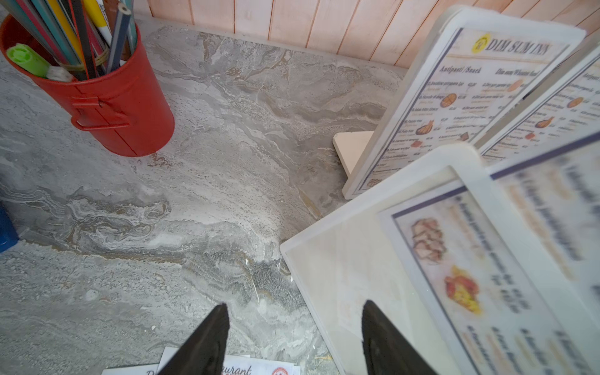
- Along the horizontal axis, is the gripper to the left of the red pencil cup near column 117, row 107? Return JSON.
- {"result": false}
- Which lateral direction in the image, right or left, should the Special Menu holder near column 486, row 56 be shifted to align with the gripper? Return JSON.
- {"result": "left"}
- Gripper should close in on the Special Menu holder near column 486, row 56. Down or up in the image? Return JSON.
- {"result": "up"}
